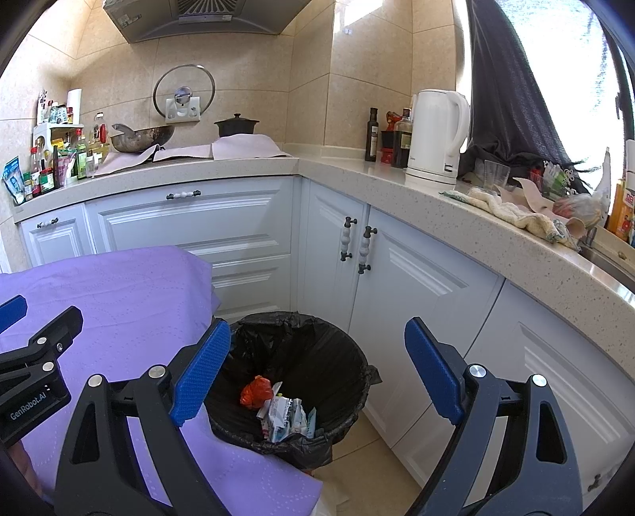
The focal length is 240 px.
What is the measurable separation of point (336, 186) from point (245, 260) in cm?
48.8

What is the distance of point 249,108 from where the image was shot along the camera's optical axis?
111.5 cm

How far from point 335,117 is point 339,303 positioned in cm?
70.7

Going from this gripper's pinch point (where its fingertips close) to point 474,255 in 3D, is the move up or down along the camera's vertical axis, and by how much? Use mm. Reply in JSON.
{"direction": "up", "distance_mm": 38}

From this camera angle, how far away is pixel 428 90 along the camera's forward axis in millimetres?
490

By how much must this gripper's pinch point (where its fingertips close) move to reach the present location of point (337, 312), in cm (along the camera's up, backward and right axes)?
(-14.0, -63.3, 6.0)

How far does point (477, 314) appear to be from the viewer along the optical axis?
0.320 metres

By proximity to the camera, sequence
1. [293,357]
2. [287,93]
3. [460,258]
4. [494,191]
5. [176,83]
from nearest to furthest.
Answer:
[460,258] < [293,357] < [494,191] < [176,83] < [287,93]

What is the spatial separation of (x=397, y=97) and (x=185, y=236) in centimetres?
107.1

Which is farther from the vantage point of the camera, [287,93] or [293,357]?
[287,93]

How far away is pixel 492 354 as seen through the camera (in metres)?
0.289

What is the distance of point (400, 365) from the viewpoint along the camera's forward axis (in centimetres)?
50.8

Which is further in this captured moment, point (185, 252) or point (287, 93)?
point (287, 93)

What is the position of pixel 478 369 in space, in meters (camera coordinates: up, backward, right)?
(-0.043, -0.071, 0.060)

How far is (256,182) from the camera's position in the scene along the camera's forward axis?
0.793m

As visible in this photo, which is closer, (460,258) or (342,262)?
(460,258)

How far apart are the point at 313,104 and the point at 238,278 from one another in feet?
2.633

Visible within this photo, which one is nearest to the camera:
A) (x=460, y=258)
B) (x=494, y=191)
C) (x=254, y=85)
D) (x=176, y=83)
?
(x=460, y=258)

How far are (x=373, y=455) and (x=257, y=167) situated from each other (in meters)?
1.042

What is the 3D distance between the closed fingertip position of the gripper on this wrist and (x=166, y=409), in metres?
0.090

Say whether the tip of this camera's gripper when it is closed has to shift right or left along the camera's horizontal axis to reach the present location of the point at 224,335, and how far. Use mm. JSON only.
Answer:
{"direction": "left", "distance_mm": 46}

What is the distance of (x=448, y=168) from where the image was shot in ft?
1.790

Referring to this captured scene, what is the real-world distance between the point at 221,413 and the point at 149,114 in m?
1.349

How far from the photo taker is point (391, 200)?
0.433 metres

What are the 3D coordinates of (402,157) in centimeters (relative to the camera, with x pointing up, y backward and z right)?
(35.4, -79.2, 30.1)

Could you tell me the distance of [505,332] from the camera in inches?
10.63

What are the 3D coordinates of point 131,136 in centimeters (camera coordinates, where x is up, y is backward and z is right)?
(44.9, -63.5, -69.8)
